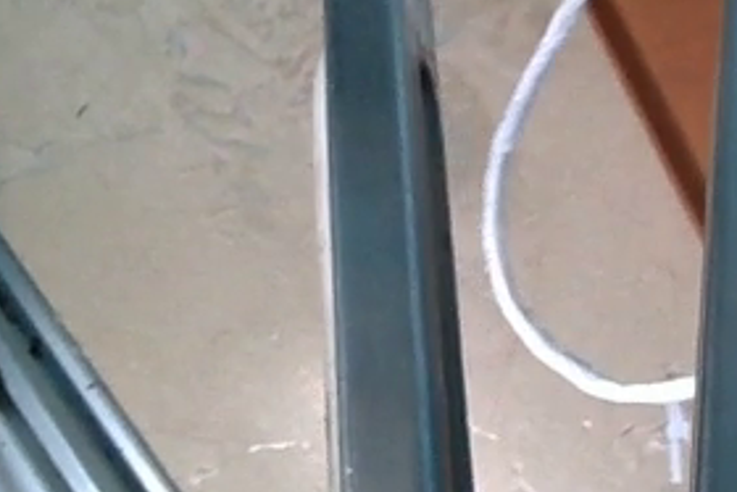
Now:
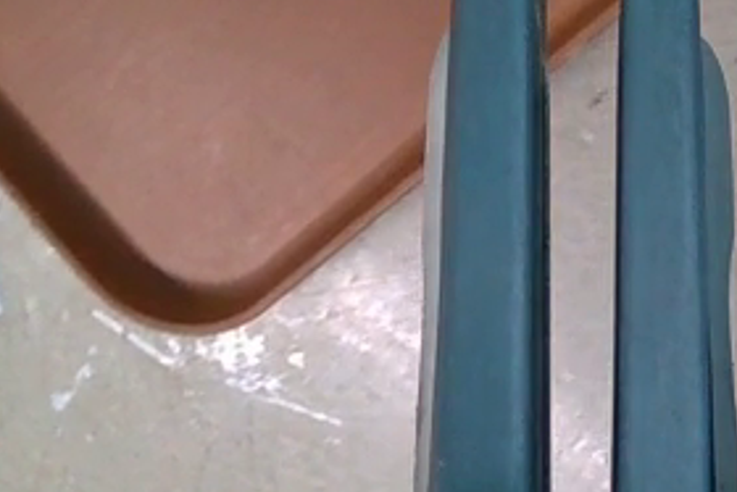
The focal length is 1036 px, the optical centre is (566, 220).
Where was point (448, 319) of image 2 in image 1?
moved
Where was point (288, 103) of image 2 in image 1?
out of view
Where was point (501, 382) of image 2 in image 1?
moved
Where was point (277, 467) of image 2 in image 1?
out of view
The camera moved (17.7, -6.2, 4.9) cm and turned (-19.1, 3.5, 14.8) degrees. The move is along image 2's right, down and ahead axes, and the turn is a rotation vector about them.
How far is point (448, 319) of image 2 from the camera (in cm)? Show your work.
Match in image 1: it moved, so can't triangulate
Depth ~ 7.7 cm
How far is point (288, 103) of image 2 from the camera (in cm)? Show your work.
Match in image 1: out of view, so can't triangulate
Depth ~ 24.4 cm
